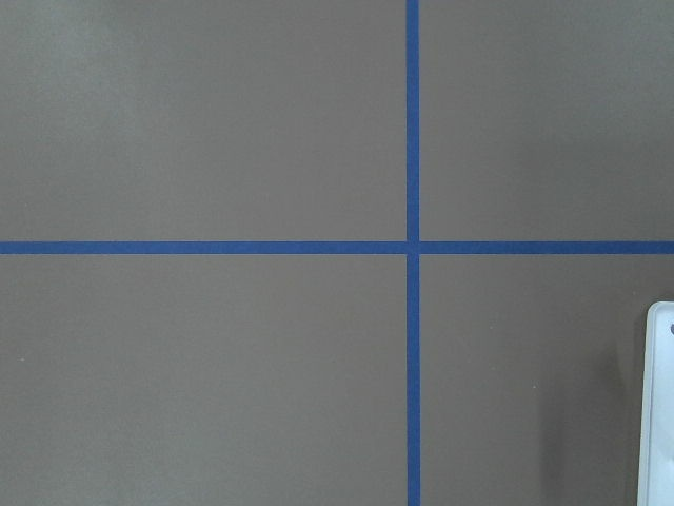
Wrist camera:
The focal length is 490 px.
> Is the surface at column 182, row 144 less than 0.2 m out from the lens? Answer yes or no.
No
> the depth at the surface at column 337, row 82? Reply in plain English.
It's about 0.385 m away.
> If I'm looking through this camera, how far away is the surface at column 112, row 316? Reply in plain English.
0.385 m from the camera.
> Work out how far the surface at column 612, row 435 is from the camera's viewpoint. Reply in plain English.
0.370 m from the camera.
